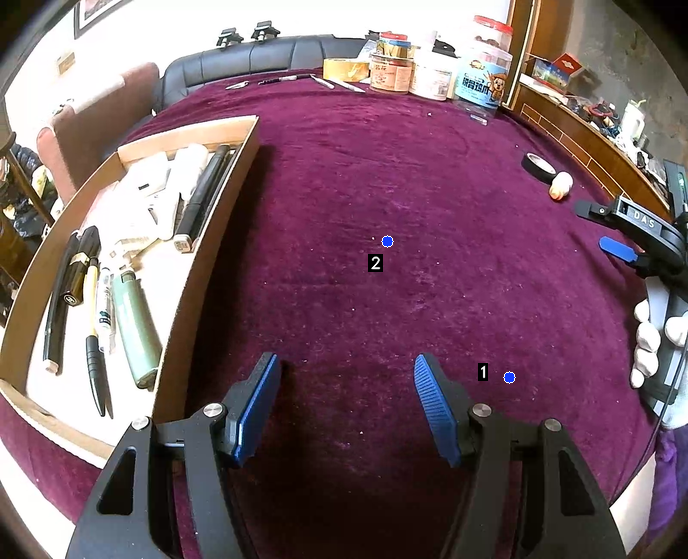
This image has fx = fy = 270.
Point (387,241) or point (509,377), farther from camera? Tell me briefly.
That would be point (387,241).

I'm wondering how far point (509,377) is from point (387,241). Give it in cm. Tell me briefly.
Roughly 11.4 centimeters.

